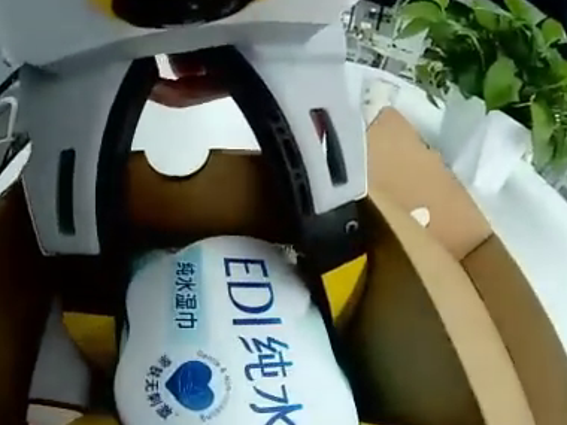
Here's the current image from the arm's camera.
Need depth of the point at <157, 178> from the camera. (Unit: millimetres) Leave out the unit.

130

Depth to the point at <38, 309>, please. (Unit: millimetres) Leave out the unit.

109

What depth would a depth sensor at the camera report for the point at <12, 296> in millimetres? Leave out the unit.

90

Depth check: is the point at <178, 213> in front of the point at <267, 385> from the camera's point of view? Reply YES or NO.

NO

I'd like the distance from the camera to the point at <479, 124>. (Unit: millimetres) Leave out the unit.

377

